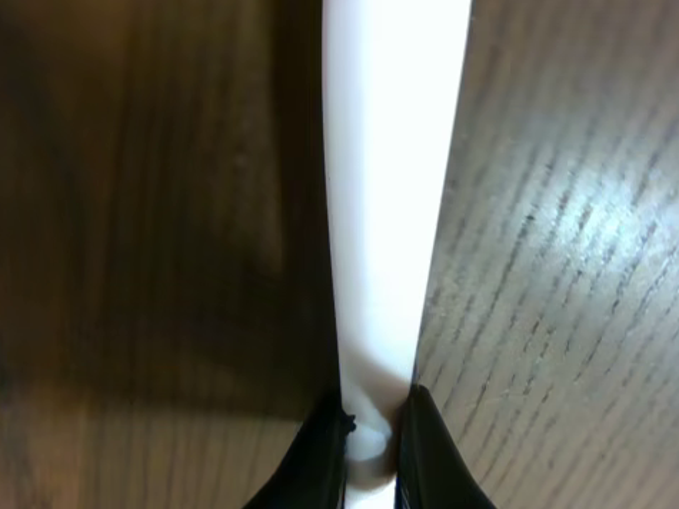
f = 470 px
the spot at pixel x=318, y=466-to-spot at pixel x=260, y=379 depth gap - 29 millimeters
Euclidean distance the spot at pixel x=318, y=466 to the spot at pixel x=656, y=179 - 76 millimeters
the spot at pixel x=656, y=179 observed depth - 80 millimeters
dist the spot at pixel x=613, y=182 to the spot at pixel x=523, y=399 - 51 millimeters
